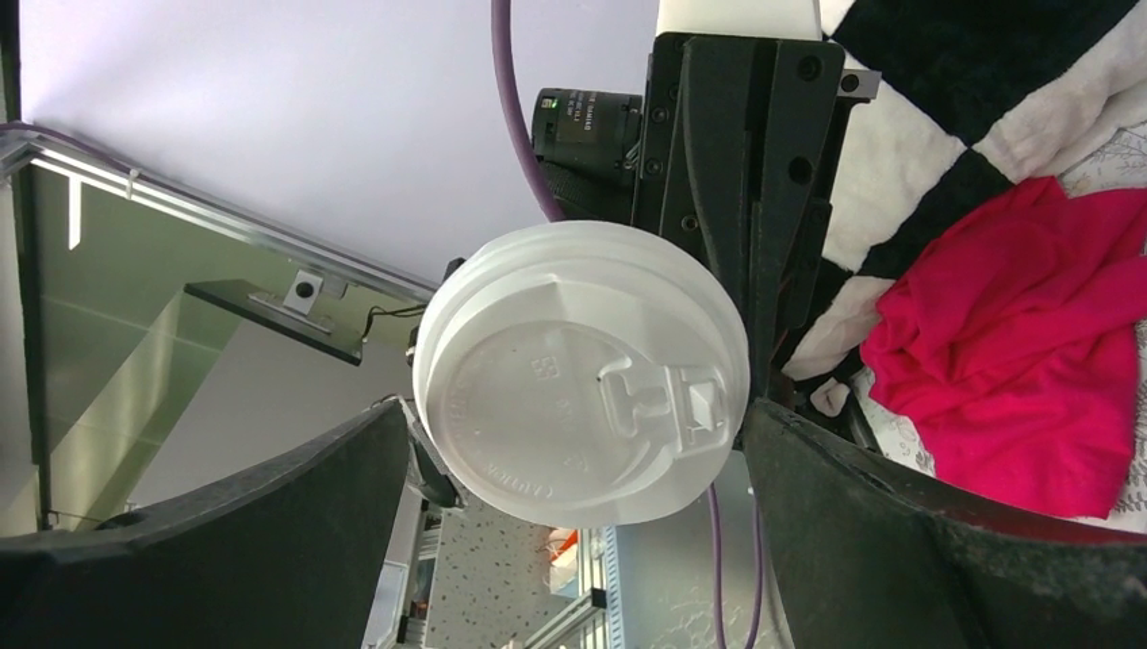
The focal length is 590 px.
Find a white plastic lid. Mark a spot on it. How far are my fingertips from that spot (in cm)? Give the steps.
Where the fingertips would meet: at (575, 403), depth ≈ 14.9 cm
White plastic lid: at (583, 348), depth ≈ 13.3 cm
Forward = object depth - fingertip depth = 13.3 - 14.9 = -1.6 cm
Right of the fingertips ≈ 0.2 cm
Down from the fingertips ≈ -1.4 cm
Straight-line distance = √(forward² + right² + down²) = √((-1.6)² + 0.2² + (-1.4)²) = 2.1 cm
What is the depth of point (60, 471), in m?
3.86
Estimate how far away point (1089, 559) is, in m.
0.05
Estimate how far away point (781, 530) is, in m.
0.12
